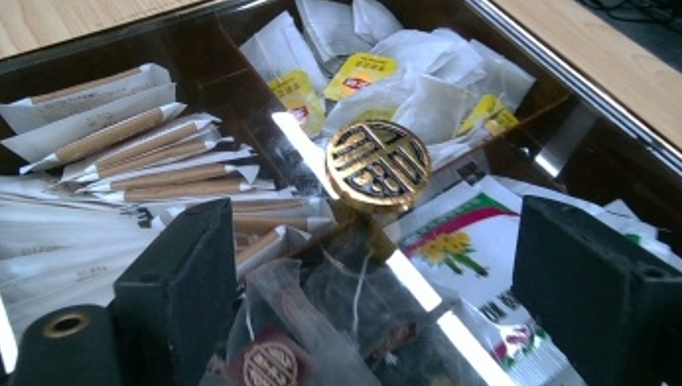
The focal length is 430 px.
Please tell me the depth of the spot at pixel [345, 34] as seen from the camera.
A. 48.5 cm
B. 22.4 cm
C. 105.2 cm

B. 22.4 cm

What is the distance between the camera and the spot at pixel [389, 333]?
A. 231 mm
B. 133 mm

B. 133 mm

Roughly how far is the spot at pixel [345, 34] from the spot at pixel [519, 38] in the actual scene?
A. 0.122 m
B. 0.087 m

B. 0.087 m

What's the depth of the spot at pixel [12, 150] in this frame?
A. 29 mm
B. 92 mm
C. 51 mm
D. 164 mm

D. 164 mm

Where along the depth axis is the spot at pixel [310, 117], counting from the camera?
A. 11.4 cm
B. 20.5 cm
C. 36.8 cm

B. 20.5 cm

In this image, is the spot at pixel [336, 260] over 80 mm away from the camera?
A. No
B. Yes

B. Yes

